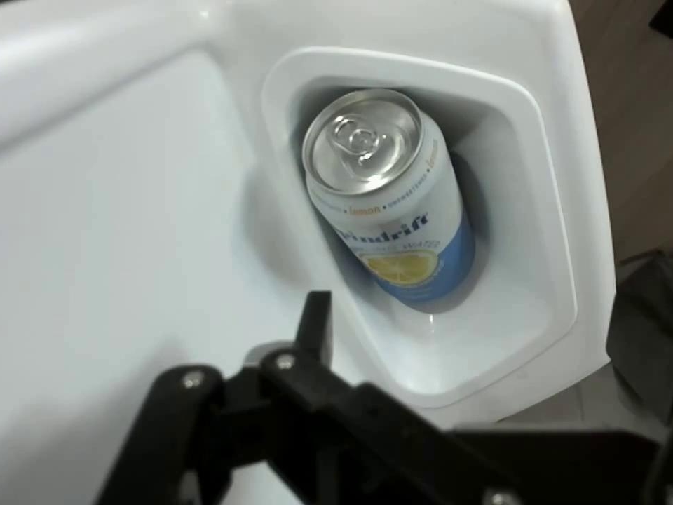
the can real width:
7 centimetres
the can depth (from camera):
24 centimetres
